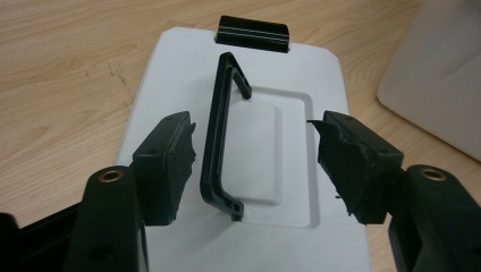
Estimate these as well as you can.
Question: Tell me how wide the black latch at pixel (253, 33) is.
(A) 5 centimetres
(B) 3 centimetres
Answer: B

